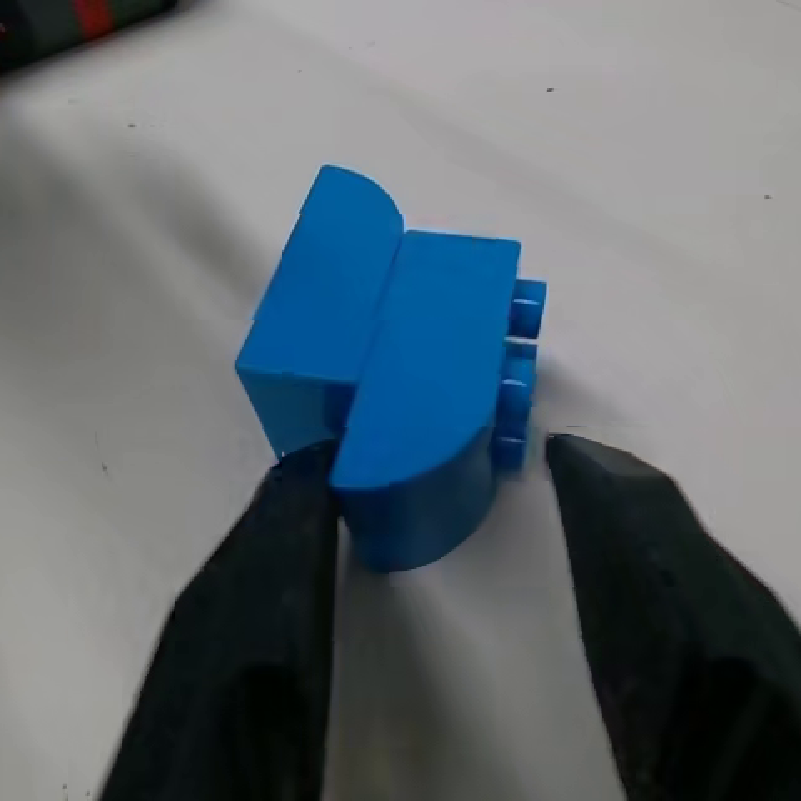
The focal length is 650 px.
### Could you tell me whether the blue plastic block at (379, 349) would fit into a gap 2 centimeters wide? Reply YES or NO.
NO.

